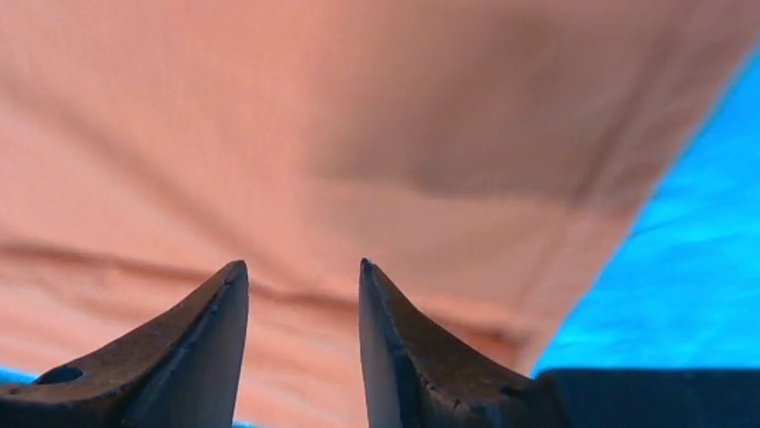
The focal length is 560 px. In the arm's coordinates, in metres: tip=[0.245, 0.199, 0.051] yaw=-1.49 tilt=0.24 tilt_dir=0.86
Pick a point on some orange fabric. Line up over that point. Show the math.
Orange fabric: pixel (135, 82)
Spot straight below the gripper: (325, 187)
Offset right in the picture: about -0.056 m
Offset up in the picture: about 0.034 m
Picture right, in the arm's axes = (cos(yaw), sin(yaw)) = (cos(-1.49), sin(-1.49)) = (0.081, -0.997)
Picture up, in the arm's axes = (-sin(yaw), cos(yaw)) = (0.997, 0.081)
Move = offset right * picture right + offset up * picture up = -0.056 * (0.081, -0.997) + 0.034 * (0.997, 0.081) = (0.029, 0.059) m
Target = tip + move = (0.245, 0.199) + (0.029, 0.059) = (0.274, 0.258) m
Distance to move = sqrt(0.029^2 + 0.059^2) = 0.066 m
Lined up before moving (within 0.02 m)? 0.066 >= 0.02, so no
